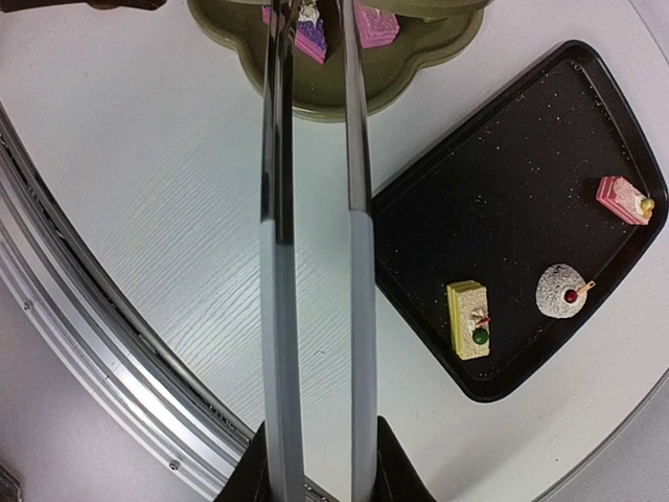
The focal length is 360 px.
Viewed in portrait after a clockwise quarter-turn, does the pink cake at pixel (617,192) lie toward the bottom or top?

bottom

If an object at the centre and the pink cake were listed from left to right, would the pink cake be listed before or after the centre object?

after

